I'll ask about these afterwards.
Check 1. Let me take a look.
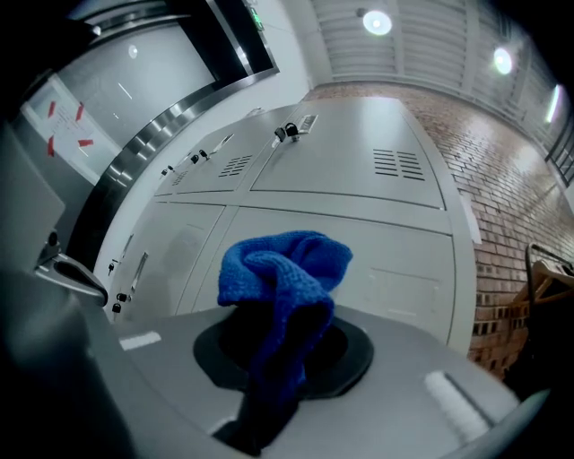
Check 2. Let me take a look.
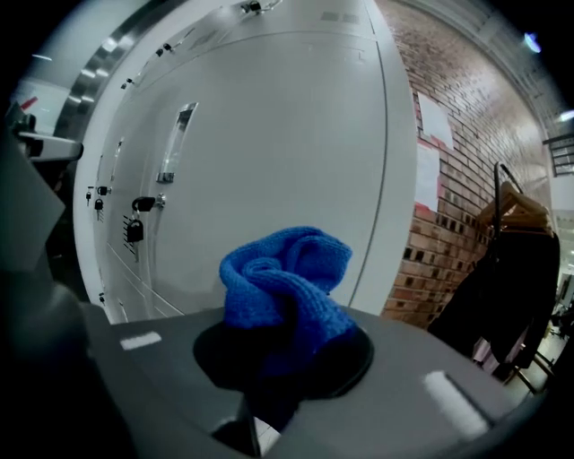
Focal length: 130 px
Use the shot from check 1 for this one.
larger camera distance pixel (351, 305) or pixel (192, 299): Pixel (192, 299).
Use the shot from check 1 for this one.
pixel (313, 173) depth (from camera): 17.8 cm.
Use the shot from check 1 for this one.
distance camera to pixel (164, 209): 31.1 cm.
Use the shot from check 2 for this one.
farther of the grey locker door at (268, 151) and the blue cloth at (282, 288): The grey locker door.
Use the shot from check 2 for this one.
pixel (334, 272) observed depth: 9.3 cm.
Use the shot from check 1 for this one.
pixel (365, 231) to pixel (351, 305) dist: 6.8 cm.
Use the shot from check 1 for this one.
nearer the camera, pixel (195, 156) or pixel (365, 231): Pixel (365, 231).
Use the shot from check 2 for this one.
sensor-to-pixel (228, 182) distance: 11.0 cm.
